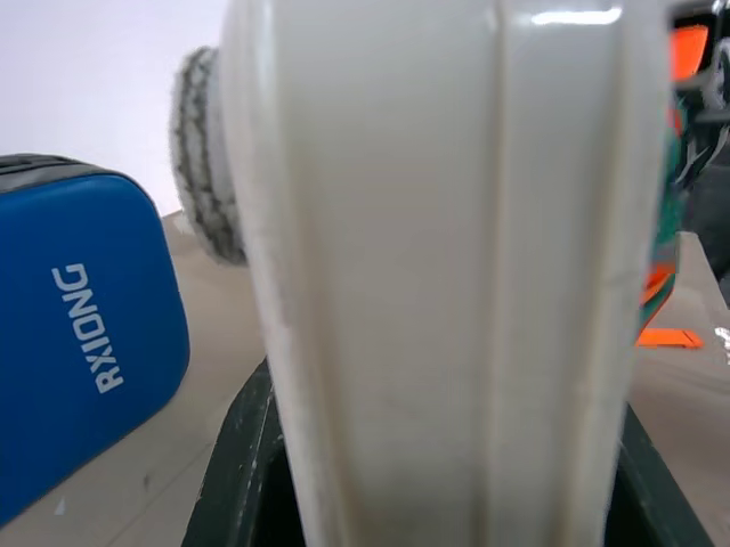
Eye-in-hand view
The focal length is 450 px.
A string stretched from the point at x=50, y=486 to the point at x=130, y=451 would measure two inches.
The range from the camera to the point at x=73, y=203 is ten inches.
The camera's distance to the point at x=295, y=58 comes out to two inches.
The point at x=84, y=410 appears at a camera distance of twelve inches.
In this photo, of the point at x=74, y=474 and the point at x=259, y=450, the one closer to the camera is the point at x=259, y=450.
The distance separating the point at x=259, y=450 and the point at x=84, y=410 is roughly twelve inches.
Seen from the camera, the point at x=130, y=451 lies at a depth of thirteen inches.
